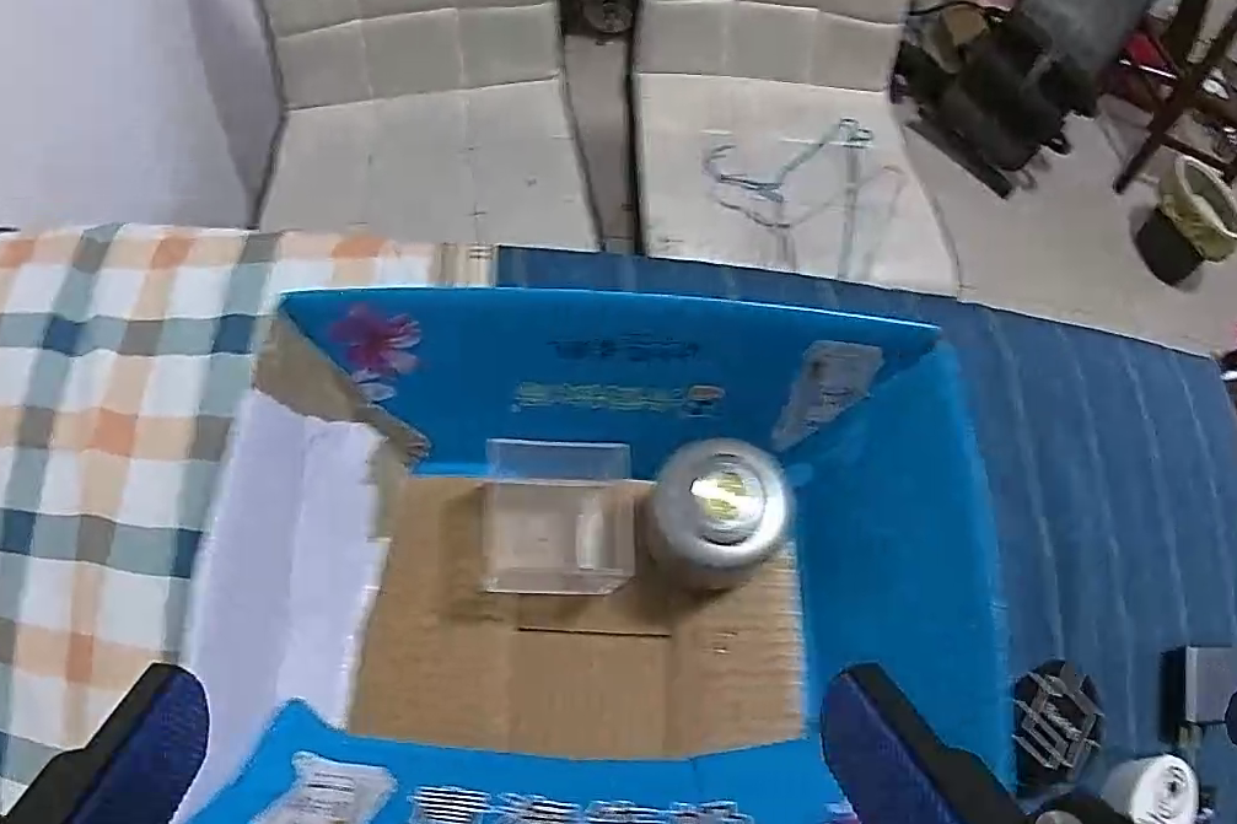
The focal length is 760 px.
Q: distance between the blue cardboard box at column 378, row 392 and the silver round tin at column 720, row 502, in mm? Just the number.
179

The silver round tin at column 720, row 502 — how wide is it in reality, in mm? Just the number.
67

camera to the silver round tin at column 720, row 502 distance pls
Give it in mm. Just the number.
348

